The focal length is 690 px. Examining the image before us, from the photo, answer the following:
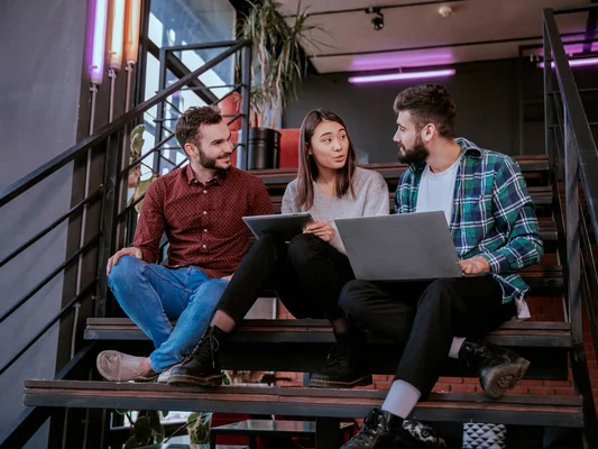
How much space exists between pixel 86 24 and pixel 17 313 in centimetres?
119

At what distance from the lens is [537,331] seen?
6.50 ft

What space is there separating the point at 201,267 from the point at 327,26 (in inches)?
175

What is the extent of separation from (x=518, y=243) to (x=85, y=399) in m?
1.39

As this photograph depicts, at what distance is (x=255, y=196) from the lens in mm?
2632

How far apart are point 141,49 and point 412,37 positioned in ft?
10.5

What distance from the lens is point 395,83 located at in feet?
23.8

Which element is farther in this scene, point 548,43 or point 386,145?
point 386,145

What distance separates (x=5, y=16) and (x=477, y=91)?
509cm

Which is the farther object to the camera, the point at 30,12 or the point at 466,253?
the point at 30,12

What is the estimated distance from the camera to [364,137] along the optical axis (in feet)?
23.4

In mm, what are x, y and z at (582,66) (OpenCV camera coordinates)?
(2813, -1562, 6785)

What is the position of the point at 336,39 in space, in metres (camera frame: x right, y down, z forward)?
(0.36, -1.80, 6.71)

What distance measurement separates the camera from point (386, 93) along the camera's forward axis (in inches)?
284

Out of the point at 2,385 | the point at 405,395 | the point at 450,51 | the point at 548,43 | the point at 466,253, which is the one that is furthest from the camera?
the point at 450,51

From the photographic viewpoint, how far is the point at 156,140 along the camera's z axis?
450cm

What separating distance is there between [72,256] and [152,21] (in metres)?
2.70

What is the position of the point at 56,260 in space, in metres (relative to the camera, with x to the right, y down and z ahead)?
(-0.92, 0.14, 2.64)

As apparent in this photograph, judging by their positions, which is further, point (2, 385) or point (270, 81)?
point (270, 81)

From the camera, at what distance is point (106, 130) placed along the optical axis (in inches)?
105

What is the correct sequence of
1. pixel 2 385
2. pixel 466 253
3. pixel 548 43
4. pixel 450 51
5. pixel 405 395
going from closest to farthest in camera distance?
pixel 405 395 < pixel 466 253 < pixel 2 385 < pixel 548 43 < pixel 450 51

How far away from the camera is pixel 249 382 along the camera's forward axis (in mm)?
4635

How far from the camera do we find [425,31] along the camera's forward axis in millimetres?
6552
